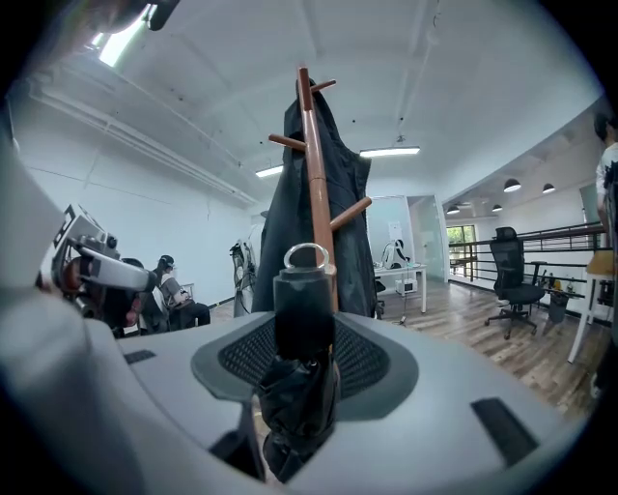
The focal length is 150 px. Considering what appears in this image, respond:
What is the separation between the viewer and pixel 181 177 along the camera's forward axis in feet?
7.378

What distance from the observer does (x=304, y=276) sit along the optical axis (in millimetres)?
101

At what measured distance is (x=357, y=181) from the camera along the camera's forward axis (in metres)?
0.331

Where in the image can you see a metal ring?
[307,256]

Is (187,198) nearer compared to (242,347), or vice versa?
(242,347)

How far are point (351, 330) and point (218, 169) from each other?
13.126ft

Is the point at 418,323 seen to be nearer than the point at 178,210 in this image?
Yes

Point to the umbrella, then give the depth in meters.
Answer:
[303, 325], 0.098 meters

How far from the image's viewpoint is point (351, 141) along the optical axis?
2.963 m

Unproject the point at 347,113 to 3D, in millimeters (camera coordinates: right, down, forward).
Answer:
(777, -2654, 2319)

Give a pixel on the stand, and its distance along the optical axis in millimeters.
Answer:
(316, 174), 254 millimeters

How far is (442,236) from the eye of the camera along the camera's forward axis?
10.184ft

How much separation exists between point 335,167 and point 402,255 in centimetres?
240.7

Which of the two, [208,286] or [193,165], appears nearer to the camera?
[193,165]

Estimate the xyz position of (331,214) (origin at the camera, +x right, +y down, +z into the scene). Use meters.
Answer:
(0.044, -0.059, 0.275)

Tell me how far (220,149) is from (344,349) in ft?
12.463

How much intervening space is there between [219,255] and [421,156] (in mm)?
5813

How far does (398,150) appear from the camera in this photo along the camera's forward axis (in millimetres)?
2302

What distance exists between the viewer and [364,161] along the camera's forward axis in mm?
321

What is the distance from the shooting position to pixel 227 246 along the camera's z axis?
3.458 meters
